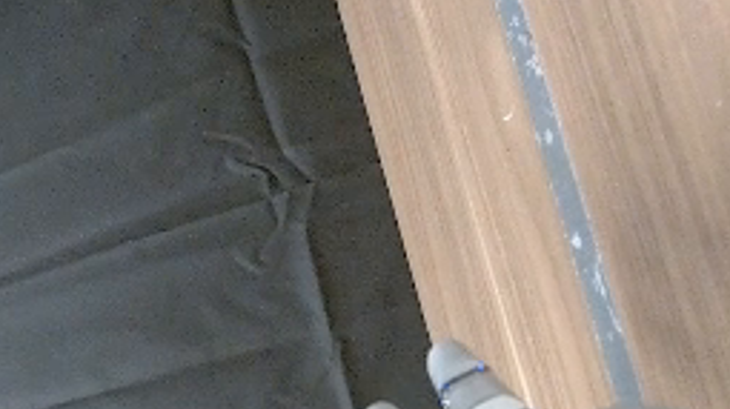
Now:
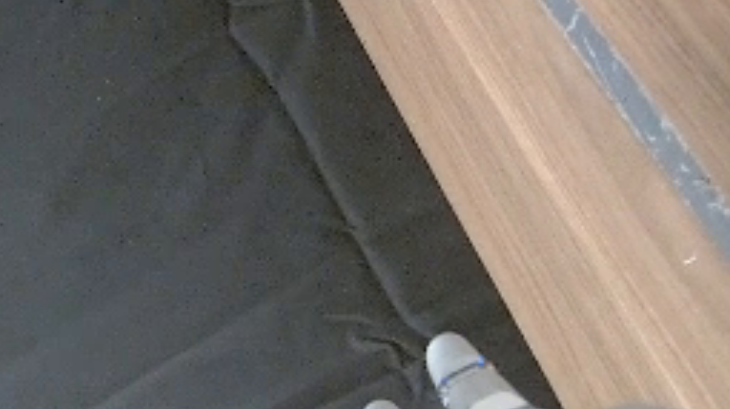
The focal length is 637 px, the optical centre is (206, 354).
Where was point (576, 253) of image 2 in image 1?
[432, 100]
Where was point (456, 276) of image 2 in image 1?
[337, 112]
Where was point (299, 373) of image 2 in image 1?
[173, 187]
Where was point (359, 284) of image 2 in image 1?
[244, 104]
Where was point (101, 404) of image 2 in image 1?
out of view
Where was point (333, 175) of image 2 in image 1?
out of view
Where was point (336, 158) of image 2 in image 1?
out of view
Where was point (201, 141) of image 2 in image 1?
out of view
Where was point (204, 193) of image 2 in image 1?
out of view
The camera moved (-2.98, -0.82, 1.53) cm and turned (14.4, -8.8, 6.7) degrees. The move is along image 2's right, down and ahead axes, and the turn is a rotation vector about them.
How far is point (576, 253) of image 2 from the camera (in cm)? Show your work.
In image 1: (432, 100)
Lens distortion: small, but non-square pixels can throw off triangulation
Depth ≈ 35.6 cm
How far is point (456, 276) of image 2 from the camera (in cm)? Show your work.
In image 1: (337, 112)
Lens distortion: small, but non-square pixels can throw off triangulation
Depth ≈ 52.9 cm
